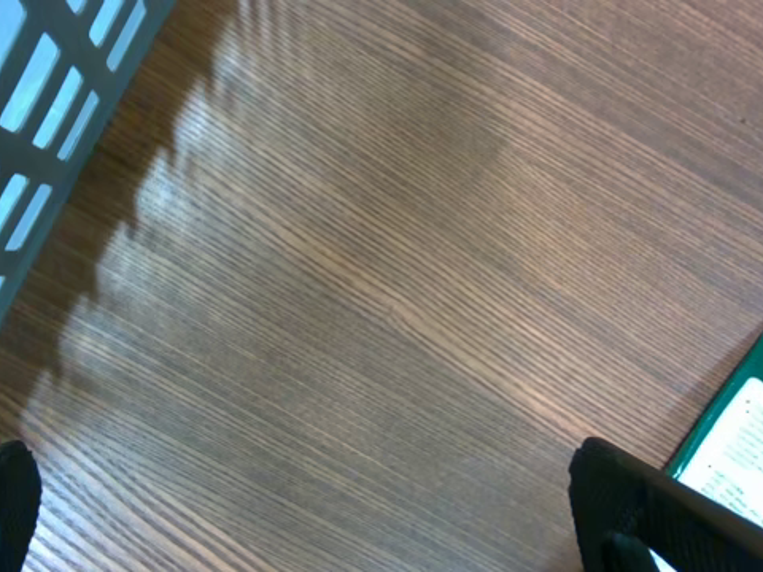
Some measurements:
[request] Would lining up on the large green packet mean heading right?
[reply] yes
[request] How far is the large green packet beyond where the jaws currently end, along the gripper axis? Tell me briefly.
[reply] Something like 11.3 cm.
